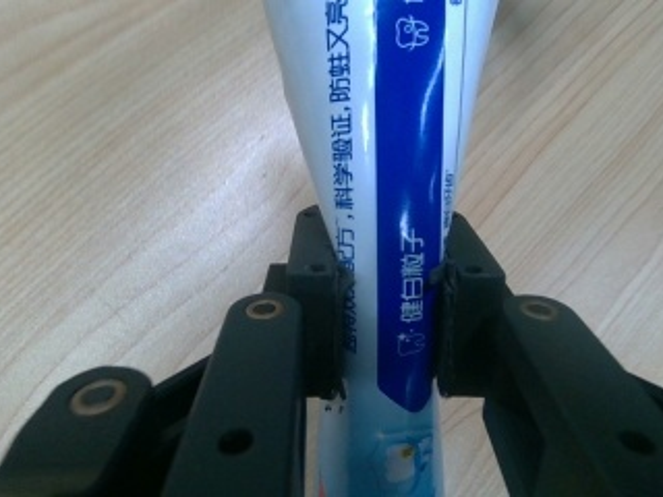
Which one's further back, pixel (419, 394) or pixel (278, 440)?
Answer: pixel (419, 394)
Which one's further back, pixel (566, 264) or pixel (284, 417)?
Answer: pixel (566, 264)
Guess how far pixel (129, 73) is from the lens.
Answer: about 18.1 cm
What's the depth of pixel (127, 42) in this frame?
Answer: about 18.3 cm
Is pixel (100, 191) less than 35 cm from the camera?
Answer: yep
